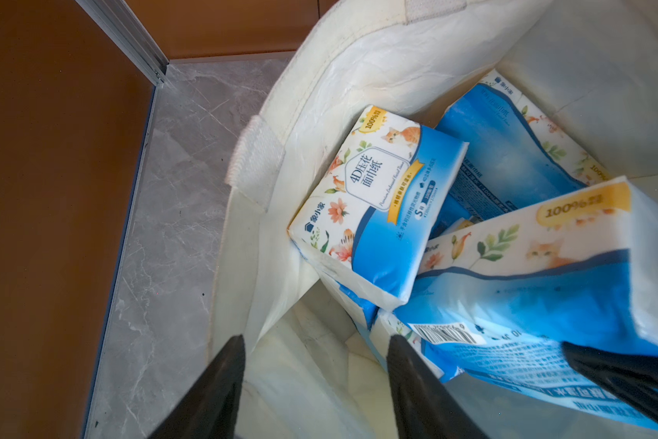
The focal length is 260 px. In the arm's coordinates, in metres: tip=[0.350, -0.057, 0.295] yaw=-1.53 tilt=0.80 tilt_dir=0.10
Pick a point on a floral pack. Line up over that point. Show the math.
Floral pack: at (360, 227)
Going straight down, the gripper lands at: (332, 312)
Error right in the picture: about 0.026 m
Error up in the picture: about 0.061 m
Picture right, in the arm's axes = (cos(yaw), sin(yaw)) = (cos(-1.53), sin(-1.53)) = (0.041, -0.999)
Picture up, in the arm's axes = (-sin(yaw), cos(yaw)) = (0.999, 0.041)
Move = error right * picture right + error up * picture up = 0.026 * (0.041, -0.999) + 0.061 * (0.999, 0.041) = (0.062, -0.023) m
New position = tip + move = (0.350, -0.057) + (0.062, -0.023) = (0.412, -0.080) m
Distance to move = sqrt(0.062^2 + (-0.023)^2) = 0.066 m
Lined up to begin with (within 0.02 m)? 0.066 >= 0.02, so no
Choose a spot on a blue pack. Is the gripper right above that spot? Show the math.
Blue pack: at (525, 164)
Going straight down, the gripper lands at: (332, 312)
Error right in the picture: about 0.170 m
Error up in the picture: about 0.117 m
Picture right, in the arm's axes = (cos(yaw), sin(yaw)) = (cos(-1.53), sin(-1.53)) = (0.041, -0.999)
Picture up, in the arm's axes = (-sin(yaw), cos(yaw)) = (0.999, 0.041)
Move = error right * picture right + error up * picture up = 0.170 * (0.041, -0.999) + 0.117 * (0.999, 0.041) = (0.124, -0.165) m
New position = tip + move = (0.350, -0.057) + (0.124, -0.165) = (0.474, -0.222) m
Distance to move = sqrt(0.124^2 + (-0.165)^2) = 0.206 m
Lined up (within 0.02 m)? 0.206 >= 0.02, so no
